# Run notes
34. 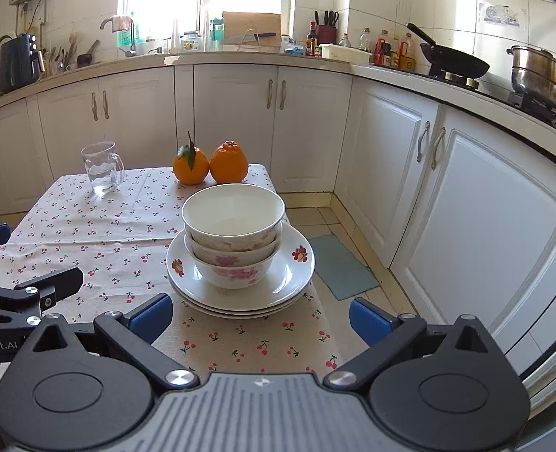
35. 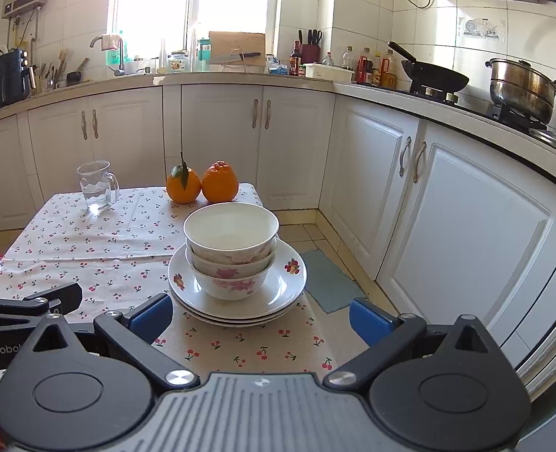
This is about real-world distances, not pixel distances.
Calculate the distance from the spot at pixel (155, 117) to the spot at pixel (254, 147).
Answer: about 51 centimetres
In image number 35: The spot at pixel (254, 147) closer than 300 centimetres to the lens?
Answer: yes
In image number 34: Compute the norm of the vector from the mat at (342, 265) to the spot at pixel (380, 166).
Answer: about 47 centimetres
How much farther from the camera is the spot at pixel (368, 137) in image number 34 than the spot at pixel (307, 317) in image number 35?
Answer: 80 centimetres
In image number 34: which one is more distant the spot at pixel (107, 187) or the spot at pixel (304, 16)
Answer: the spot at pixel (304, 16)
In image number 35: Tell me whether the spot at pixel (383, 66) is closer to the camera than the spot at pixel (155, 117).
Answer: no
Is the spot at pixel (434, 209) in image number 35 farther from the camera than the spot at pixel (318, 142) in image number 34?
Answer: no
